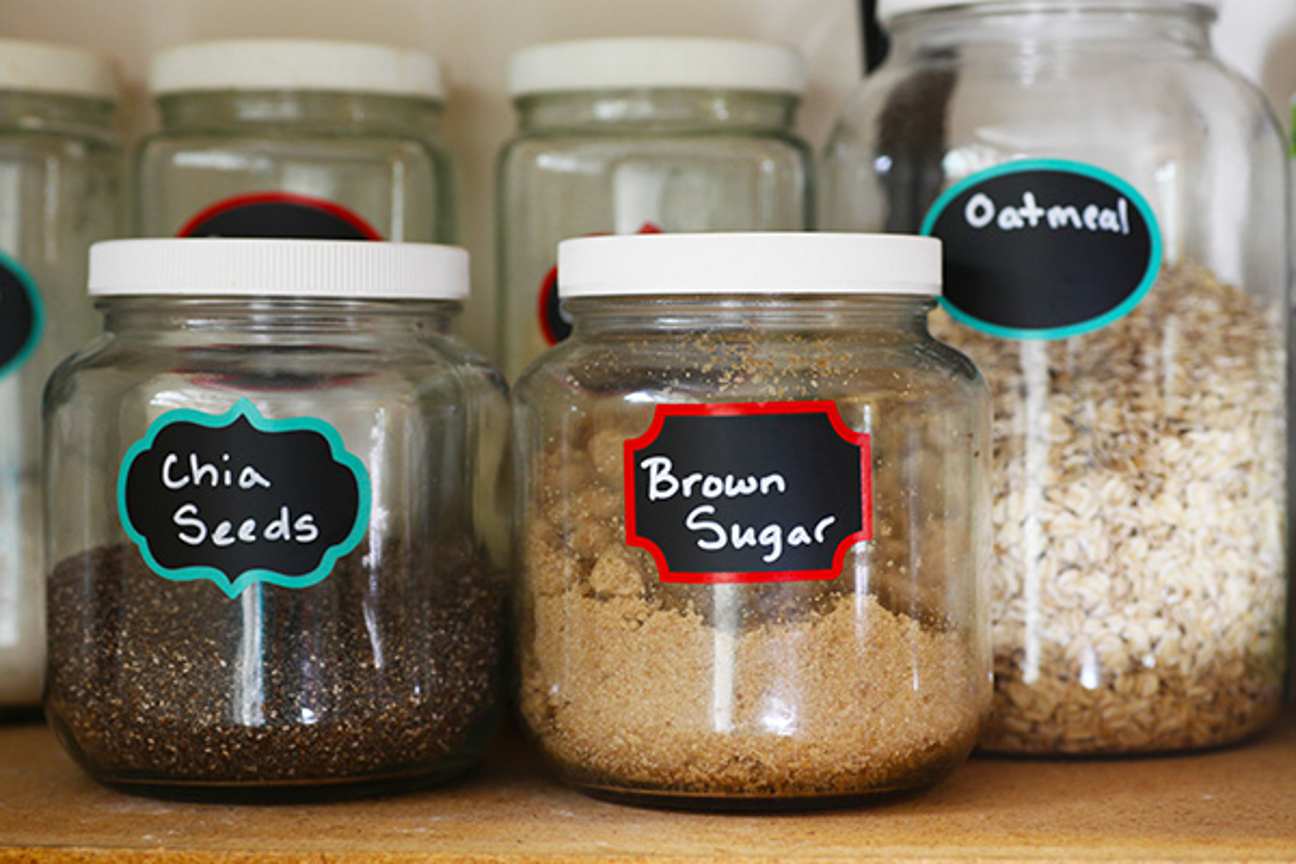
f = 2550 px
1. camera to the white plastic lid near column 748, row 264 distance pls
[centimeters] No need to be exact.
It's about 75 cm away.
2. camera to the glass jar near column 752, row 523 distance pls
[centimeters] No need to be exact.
It's about 74 cm away.
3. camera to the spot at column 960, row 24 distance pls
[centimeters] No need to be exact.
It's about 88 cm away.
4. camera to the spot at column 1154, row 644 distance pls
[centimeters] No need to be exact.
It's about 83 cm away.
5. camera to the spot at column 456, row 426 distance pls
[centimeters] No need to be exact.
It's about 81 cm away.
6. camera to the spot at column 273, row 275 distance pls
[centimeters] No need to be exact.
It's about 77 cm away.
